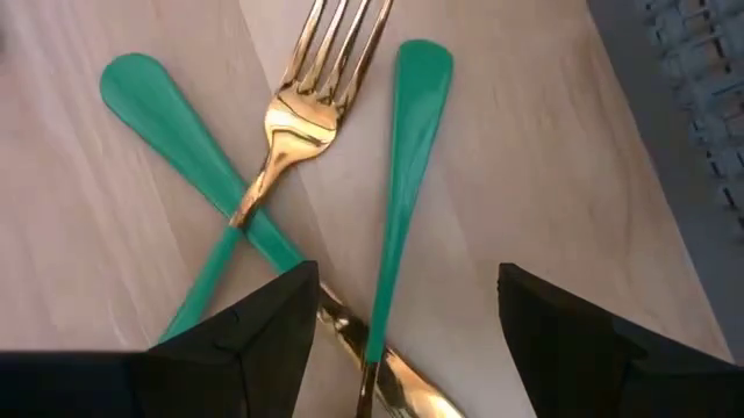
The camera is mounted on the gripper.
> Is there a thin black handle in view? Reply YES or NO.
NO
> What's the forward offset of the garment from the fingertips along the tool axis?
No garment in view, so I can't say.
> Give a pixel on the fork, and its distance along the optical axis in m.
x=297, y=110, 0.134 m
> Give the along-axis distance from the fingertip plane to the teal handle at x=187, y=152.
0.034 m
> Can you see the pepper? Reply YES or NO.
NO
